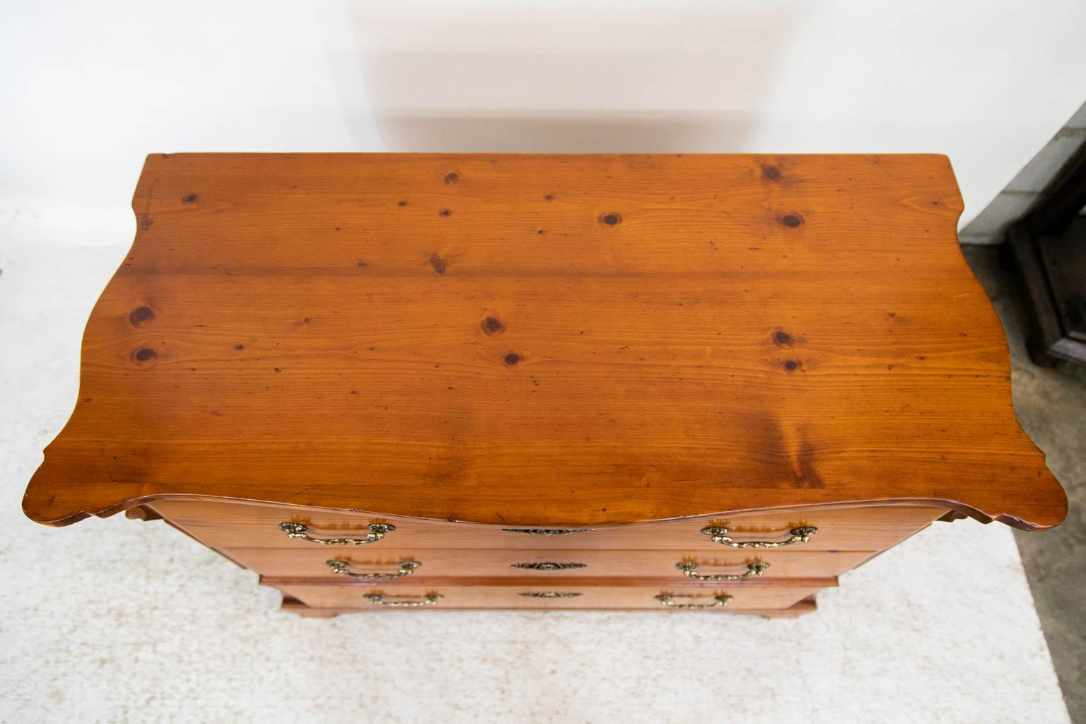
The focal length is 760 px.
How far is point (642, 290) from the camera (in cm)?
90.1
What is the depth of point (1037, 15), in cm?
106.8
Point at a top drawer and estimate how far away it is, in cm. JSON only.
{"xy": [447, 533], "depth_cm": 92.7}
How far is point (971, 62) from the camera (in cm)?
113.8
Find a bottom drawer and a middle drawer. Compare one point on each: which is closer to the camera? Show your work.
Bottom drawer: at (544, 597), depth: about 121.9 cm
Middle drawer: at (546, 563), depth: about 104.2 cm
Compare the depths: 104.2 < 121.9
Answer: middle drawer
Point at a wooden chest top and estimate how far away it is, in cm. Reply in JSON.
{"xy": [541, 344], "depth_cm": 86.8}
